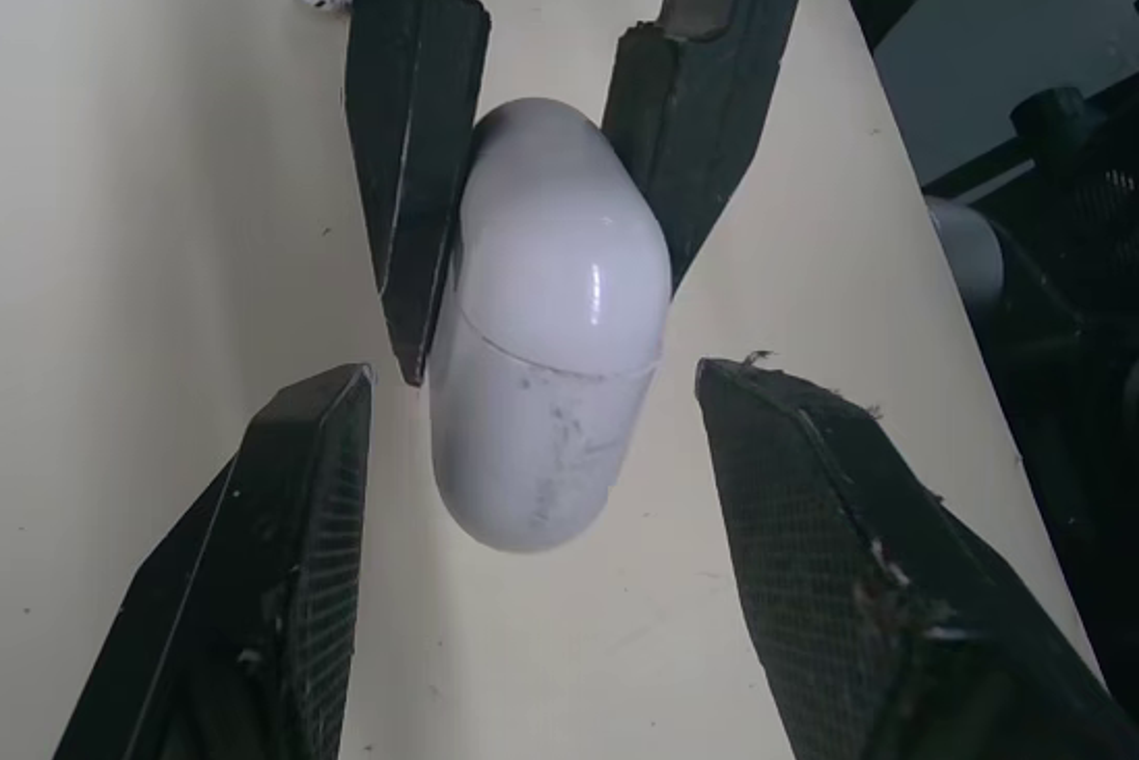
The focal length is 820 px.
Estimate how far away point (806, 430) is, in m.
0.07
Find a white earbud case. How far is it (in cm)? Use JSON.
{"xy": [550, 364], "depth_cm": 7.6}
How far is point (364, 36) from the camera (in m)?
0.09
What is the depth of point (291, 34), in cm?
22.8
